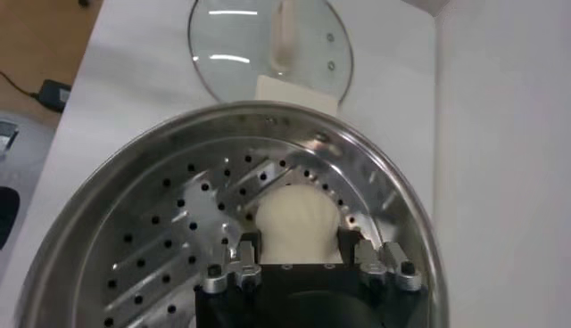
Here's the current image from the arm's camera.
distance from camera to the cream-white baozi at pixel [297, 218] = 9.2 inches
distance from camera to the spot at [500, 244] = 16.4 inches
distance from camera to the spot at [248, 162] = 11.3 inches
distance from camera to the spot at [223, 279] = 5.7 inches
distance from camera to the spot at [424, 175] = 21.0 inches
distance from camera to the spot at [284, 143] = 11.4 inches
